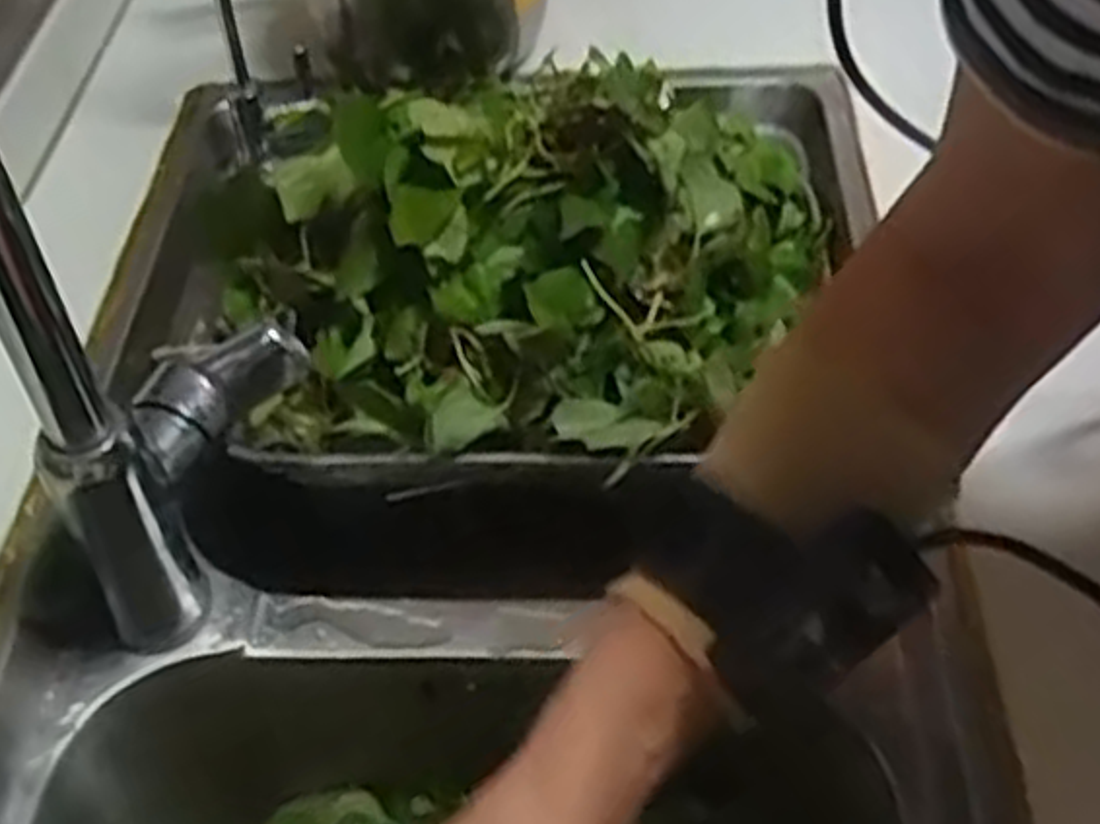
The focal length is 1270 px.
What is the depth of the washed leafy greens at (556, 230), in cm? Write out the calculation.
Opposite edges: (224, 300), (828, 230)
Actual span ~ 31.0 cm
Span in the image = sqrt((828 - 224)**2 + (300 - 230)**2) = 608 px
Depth = focal length * actual span / span in the image = 1270 * 31.0 / 608 = 64.8 cm
